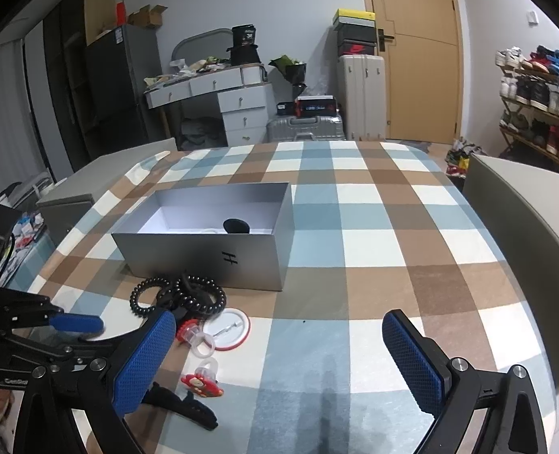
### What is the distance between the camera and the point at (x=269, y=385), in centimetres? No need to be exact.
15 centimetres

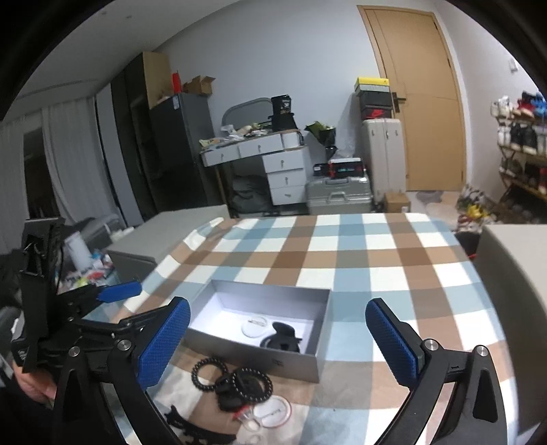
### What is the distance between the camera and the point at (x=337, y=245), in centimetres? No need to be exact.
45 centimetres

